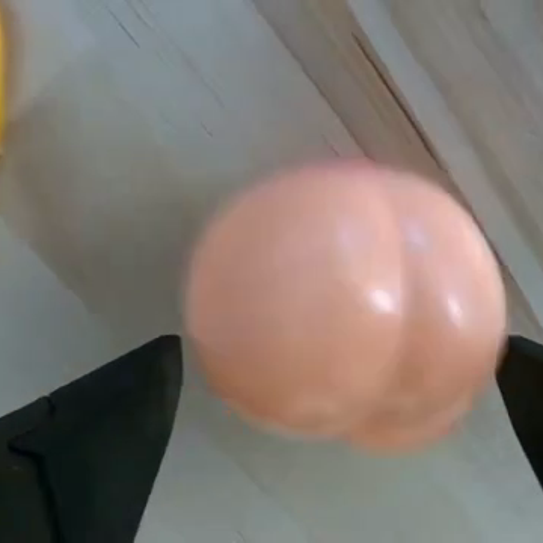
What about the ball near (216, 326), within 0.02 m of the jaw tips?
No.
